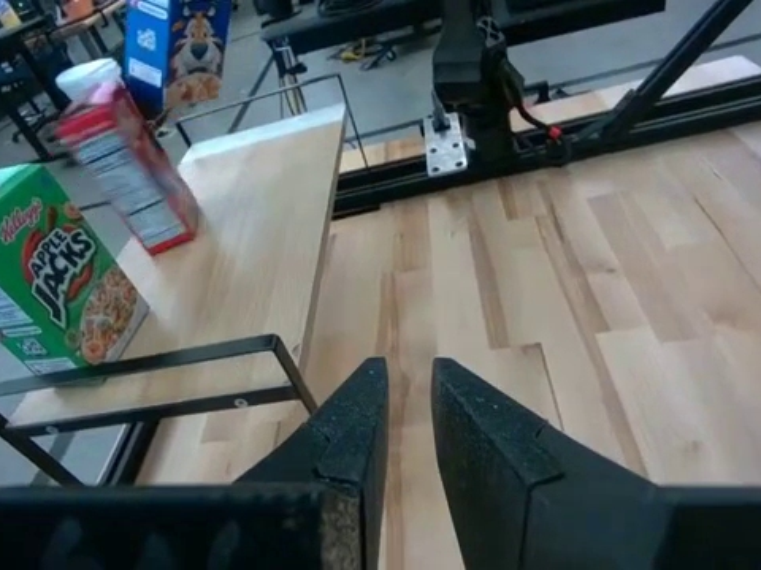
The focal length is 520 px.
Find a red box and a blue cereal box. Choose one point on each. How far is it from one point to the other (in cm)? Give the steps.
Red box: at (107, 135), depth: about 36.8 cm
Blue cereal box: at (176, 29), depth: about 37.9 cm
Gap across the image: about 9.5 cm
Depth gap = 37.9 - 36.8 = 1.1 cm
Straight-line distance = sqrt(gap across the image^2 + depth gap^2) = sqrt(9.5^2 + 1.1^2) = 9.6 cm
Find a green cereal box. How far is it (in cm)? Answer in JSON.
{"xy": [11, 252], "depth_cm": 27.3}
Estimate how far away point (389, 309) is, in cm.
51.9
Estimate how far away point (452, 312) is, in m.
0.490
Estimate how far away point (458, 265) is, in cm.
53.9
